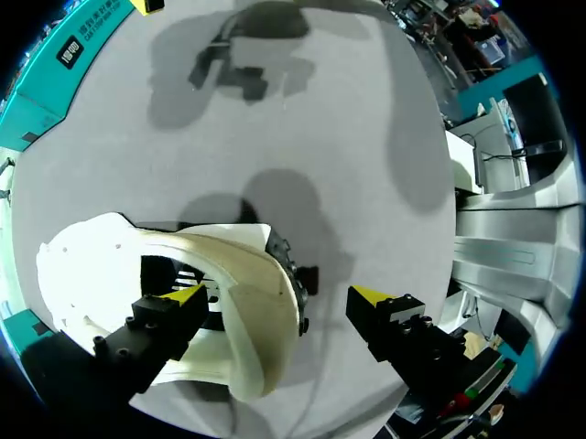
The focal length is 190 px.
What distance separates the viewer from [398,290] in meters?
0.19

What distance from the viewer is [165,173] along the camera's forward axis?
0.15 metres

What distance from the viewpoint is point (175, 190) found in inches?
6.05

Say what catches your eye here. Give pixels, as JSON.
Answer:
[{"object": "shoe", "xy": [92, 265]}]

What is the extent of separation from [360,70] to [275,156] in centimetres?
17.2

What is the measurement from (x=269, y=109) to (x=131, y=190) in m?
0.16

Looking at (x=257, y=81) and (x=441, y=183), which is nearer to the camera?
(x=257, y=81)

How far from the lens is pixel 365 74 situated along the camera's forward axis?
18.3cm

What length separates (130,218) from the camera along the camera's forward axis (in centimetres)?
14.6

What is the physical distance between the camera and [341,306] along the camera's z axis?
17.7 centimetres

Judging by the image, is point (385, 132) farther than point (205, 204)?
Yes

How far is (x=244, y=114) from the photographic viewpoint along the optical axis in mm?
163

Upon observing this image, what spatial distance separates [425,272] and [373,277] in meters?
0.09

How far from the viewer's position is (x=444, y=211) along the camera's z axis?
0.20 meters

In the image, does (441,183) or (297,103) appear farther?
(441,183)

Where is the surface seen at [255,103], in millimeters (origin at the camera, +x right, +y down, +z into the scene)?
(-31, -113, 164)

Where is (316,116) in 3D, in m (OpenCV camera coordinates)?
(0.030, -0.102, 0.173)

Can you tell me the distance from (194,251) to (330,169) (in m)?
0.14
